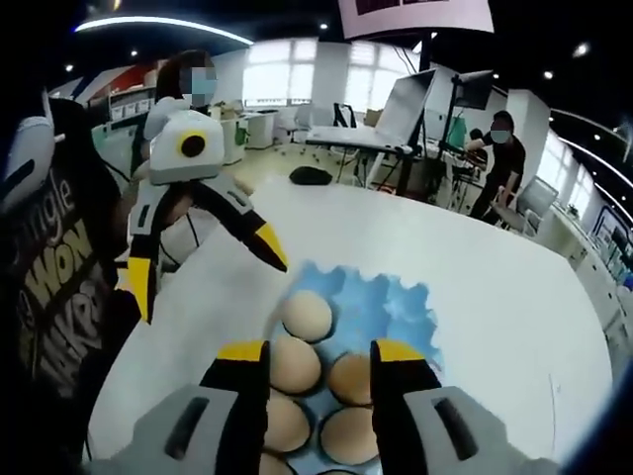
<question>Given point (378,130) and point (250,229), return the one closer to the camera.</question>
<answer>Point (250,229)</answer>
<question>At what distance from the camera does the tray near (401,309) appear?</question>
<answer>0.184 meters</answer>
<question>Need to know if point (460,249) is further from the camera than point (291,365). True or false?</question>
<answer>True</answer>
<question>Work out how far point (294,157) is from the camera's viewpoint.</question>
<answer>3.117 meters</answer>
